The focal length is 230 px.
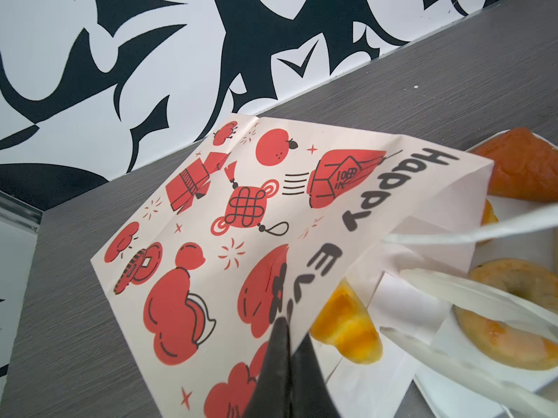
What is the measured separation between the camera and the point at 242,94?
0.454 metres

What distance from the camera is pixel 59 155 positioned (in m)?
0.424

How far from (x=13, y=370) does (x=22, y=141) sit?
0.311 m

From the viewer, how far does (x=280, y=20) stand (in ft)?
1.257

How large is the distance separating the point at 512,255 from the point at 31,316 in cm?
62.8

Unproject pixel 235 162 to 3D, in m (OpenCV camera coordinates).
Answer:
(-0.046, -0.048, 0.257)

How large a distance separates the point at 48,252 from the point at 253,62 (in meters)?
0.461

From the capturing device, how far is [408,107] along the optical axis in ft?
1.254

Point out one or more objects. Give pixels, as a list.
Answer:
- yellow croissant (347,326)

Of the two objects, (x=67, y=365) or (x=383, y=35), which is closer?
(x=67, y=365)

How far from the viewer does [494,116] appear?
33.7cm

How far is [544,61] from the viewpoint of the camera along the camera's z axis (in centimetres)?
36.2

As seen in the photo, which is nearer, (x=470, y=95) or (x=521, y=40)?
(x=470, y=95)

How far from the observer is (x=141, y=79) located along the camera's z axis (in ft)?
1.246

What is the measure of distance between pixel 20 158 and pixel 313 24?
546 mm

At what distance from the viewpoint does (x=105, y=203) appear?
431 millimetres

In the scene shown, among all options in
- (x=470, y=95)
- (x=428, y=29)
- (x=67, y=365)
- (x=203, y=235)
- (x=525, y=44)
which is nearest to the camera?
(x=203, y=235)

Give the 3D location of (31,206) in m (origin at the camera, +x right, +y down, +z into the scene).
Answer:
(-0.480, -0.006, 0.474)
